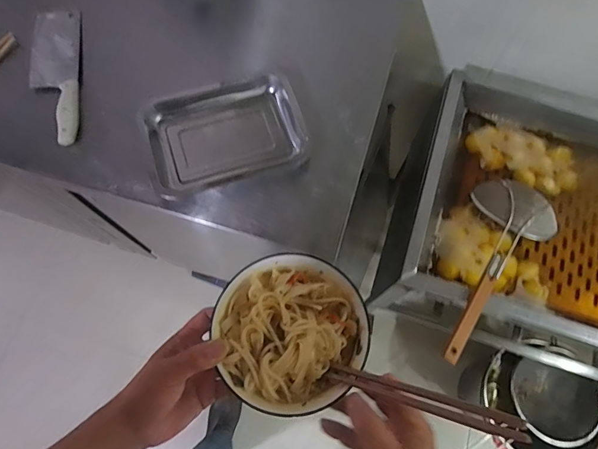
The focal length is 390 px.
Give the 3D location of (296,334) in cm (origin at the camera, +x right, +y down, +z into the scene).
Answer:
(-0.2, 10.3, 36.7)

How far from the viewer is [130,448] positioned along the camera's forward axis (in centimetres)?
35.0

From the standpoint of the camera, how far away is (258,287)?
38.5 cm

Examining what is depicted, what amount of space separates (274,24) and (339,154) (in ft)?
1.30

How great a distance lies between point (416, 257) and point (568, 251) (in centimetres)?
34.8

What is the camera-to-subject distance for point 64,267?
1.49 metres

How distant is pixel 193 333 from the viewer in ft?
1.32

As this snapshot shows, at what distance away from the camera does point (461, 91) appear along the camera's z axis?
2.800 ft

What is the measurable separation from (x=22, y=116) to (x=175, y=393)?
0.69 m

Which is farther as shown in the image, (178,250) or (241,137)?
(178,250)

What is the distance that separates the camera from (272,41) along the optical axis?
2.883 feet

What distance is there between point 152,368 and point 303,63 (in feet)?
2.41

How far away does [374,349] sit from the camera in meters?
1.34

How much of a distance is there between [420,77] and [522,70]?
235 mm

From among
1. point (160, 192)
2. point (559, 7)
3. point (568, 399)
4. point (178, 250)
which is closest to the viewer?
point (160, 192)

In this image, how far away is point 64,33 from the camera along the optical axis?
733mm

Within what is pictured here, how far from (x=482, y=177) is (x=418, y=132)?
0.32 m

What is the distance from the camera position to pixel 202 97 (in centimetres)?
67.8

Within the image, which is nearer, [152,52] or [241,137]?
[241,137]

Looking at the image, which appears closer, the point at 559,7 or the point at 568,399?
the point at 559,7

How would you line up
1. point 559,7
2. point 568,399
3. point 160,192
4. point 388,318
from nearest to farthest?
point 160,192
point 559,7
point 568,399
point 388,318

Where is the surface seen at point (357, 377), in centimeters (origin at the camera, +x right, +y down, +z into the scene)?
(5.4, 14.1, 35.9)

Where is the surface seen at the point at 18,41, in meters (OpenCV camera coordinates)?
(-0.502, -0.328, 0.715)
